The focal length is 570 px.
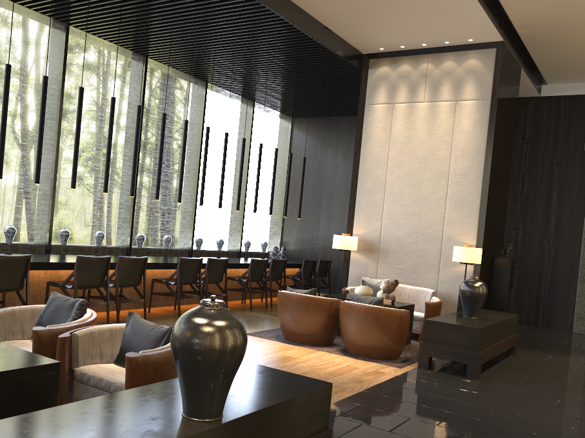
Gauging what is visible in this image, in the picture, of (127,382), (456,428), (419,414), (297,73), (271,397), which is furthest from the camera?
(297,73)

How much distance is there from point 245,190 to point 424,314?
5442 millimetres

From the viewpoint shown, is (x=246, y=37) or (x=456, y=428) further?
(x=246, y=37)

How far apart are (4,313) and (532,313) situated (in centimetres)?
901

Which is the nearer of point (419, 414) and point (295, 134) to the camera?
point (419, 414)

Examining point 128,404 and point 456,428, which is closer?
point 128,404

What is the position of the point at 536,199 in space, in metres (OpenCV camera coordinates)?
(4.43, -0.34, 10.38)

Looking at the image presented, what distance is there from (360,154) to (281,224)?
4.59 metres

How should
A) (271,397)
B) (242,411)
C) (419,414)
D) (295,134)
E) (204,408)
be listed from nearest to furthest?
(204,408)
(242,411)
(271,397)
(419,414)
(295,134)

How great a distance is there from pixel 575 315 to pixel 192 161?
735 centimetres

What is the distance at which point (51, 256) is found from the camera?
737 centimetres

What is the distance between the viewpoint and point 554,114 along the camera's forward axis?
10.3 m

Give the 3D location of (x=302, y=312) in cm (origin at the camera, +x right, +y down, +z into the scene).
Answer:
(12, 107, 648)

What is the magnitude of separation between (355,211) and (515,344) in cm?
312

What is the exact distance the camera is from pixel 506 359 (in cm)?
681

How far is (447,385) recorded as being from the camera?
208 inches

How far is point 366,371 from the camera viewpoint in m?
5.57

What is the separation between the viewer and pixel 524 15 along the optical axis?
7.54 m

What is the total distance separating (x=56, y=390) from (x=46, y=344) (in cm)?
74

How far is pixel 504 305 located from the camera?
8.15 m

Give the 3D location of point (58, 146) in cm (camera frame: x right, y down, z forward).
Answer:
(-335, -103, 824)

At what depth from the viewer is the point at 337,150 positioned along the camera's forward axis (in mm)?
12653

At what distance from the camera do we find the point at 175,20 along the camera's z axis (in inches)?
304
